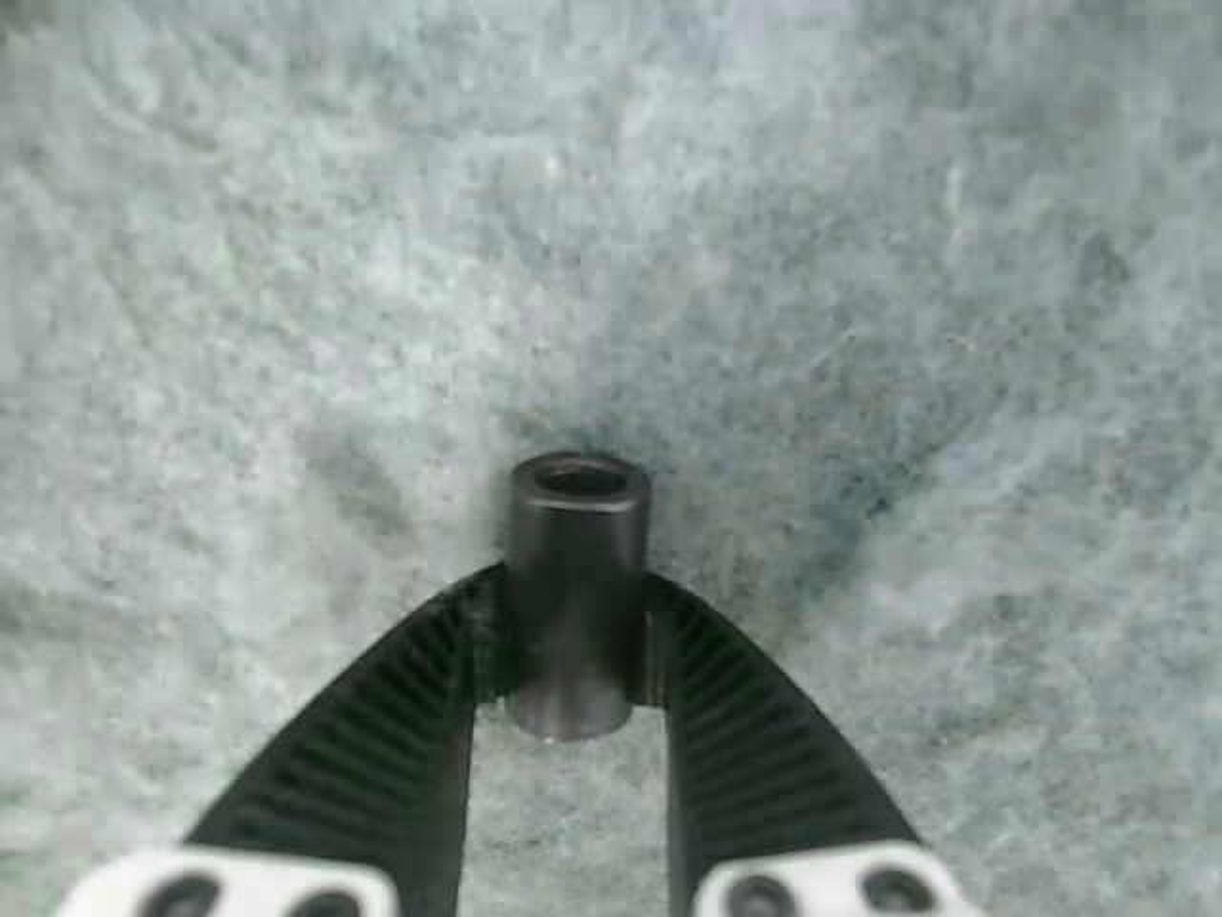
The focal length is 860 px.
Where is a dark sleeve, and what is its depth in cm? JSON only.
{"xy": [579, 526], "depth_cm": 10.2}
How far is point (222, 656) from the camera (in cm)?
12.6
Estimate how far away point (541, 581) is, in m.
0.105
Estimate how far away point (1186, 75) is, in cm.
9.8
